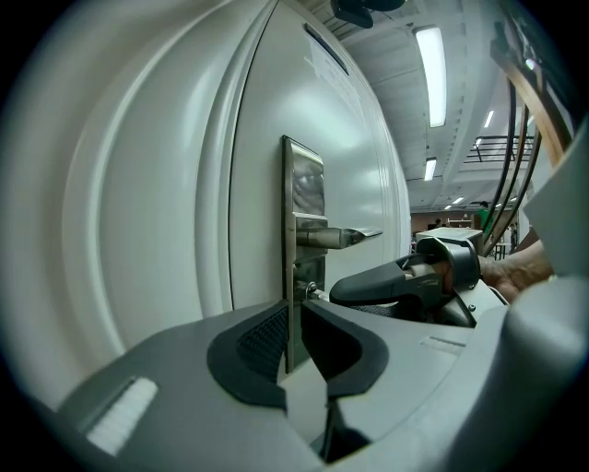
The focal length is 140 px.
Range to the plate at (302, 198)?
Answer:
It's about 0.168 m away.
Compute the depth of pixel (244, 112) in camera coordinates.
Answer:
0.113 m, roughly.
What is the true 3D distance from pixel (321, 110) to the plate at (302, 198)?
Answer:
Looks like 0.208 m.
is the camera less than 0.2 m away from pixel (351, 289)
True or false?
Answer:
True
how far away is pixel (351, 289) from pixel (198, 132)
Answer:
Roughly 0.184 m.
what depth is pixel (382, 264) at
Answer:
Roughly 0.510 m from the viewpoint.
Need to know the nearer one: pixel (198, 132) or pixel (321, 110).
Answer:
Pixel (198, 132), by the look of it.
